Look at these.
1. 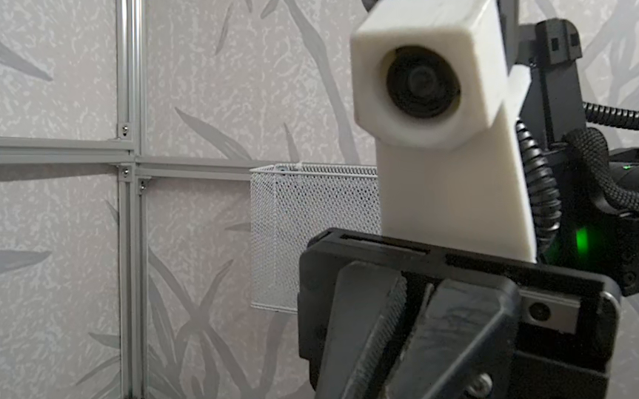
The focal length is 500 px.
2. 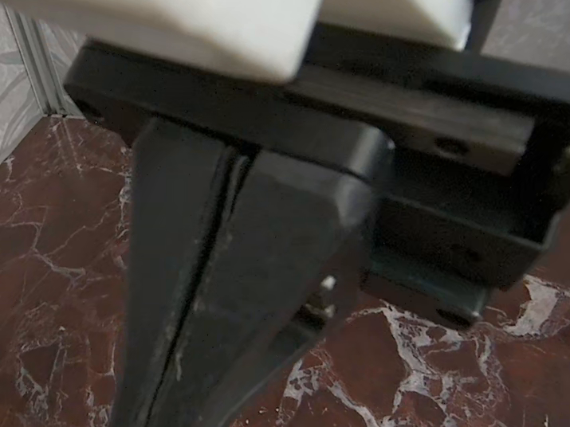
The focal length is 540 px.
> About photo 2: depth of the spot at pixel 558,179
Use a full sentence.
The spot at pixel 558,179 has a depth from the camera of 10.5cm.
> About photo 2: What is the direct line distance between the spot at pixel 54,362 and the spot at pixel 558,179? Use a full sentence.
Between the spot at pixel 54,362 and the spot at pixel 558,179, the distance is 44.9cm.
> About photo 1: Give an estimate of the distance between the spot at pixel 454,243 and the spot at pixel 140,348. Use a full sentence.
The distance from the spot at pixel 454,243 to the spot at pixel 140,348 is 80.3cm.
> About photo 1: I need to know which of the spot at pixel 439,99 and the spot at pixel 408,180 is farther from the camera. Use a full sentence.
Of the spot at pixel 439,99 and the spot at pixel 408,180, the one farther from the camera is the spot at pixel 408,180.
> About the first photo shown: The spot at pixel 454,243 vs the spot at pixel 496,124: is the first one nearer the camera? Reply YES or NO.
NO
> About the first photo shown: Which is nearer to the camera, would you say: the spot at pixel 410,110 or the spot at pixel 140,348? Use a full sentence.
For the spot at pixel 410,110 versus the spot at pixel 140,348, closer to the camera is the spot at pixel 410,110.
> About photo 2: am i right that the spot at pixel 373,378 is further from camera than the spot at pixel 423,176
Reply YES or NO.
YES
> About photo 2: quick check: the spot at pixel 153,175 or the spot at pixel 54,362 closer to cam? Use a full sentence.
In the depth comparison of the spot at pixel 153,175 and the spot at pixel 54,362, the closer one is the spot at pixel 153,175.
